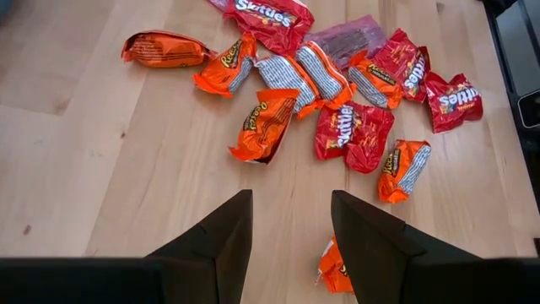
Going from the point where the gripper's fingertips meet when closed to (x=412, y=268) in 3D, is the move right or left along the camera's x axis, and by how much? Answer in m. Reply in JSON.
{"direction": "right", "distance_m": 0.019}

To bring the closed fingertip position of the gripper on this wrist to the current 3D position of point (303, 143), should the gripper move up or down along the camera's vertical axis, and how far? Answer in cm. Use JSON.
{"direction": "up", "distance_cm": 3.0}

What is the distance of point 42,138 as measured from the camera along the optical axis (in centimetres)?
19.6

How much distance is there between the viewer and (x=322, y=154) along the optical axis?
0.783ft

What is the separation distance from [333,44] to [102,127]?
235 millimetres

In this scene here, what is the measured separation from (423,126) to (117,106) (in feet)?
0.971

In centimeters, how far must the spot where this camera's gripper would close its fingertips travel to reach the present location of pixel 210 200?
11.7

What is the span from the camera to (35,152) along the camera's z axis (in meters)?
0.192

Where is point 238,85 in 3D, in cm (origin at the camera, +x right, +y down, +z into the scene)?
(-3.0, -6.1, 24.1)

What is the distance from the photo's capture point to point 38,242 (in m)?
0.174

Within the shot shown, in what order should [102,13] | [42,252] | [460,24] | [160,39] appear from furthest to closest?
1. [460,24]
2. [102,13]
3. [160,39]
4. [42,252]

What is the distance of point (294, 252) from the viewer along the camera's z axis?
0.696 feet

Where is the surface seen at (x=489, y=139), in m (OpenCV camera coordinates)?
(0.250, -0.018, 0.311)

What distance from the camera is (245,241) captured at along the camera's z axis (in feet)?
0.293

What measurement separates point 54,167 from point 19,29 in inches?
4.90

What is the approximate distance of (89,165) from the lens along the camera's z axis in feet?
0.648

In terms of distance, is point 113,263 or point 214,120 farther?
point 214,120

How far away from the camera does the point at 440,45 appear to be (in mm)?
349

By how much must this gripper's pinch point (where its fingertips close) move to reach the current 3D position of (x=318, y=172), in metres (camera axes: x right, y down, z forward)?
(0.031, -0.003, 0.132)

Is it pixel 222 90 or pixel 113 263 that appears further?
pixel 222 90

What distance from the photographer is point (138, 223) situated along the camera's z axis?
0.192 meters

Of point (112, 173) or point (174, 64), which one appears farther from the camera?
point (174, 64)

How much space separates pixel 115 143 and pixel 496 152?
388 millimetres

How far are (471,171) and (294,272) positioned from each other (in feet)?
0.728

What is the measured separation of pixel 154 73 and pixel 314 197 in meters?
0.174

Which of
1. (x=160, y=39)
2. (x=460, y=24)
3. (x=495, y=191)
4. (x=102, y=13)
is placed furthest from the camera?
(x=460, y=24)

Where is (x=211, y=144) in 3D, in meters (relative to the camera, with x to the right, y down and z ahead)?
(-0.050, -0.008, 0.226)
